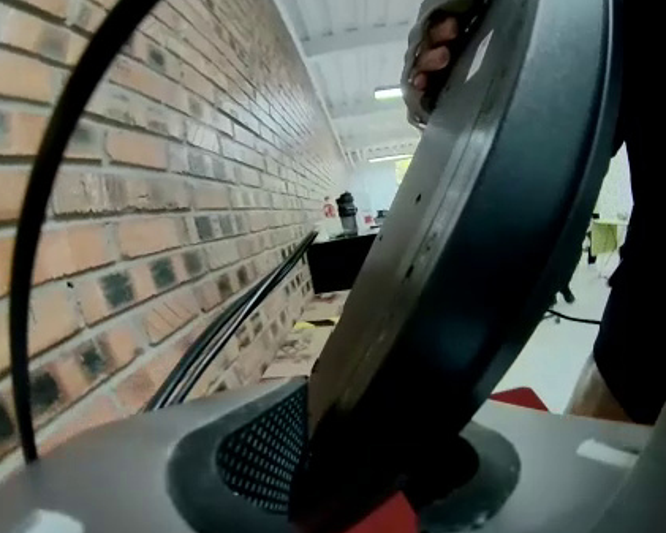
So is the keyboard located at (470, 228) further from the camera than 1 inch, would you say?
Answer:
yes
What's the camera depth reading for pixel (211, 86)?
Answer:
around 17.4 inches
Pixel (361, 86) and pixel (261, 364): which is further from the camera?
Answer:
pixel (361, 86)
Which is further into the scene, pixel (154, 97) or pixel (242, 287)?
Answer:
pixel (242, 287)
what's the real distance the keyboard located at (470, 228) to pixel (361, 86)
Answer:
around 153.7 inches
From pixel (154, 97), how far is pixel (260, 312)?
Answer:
around 20.0 inches
